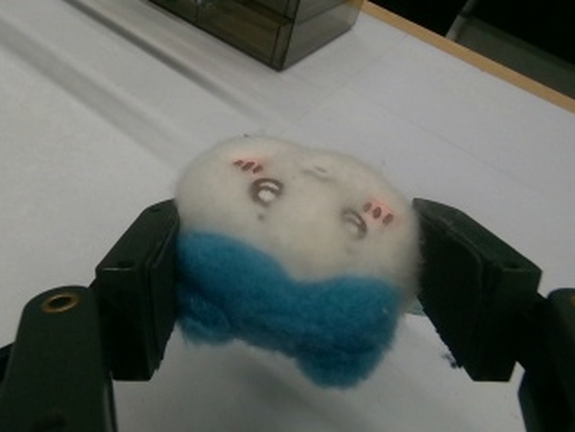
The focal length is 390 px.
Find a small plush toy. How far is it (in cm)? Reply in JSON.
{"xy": [297, 243], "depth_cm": 7.7}
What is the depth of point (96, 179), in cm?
18.9
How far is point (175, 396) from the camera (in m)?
0.136
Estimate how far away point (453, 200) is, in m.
0.236
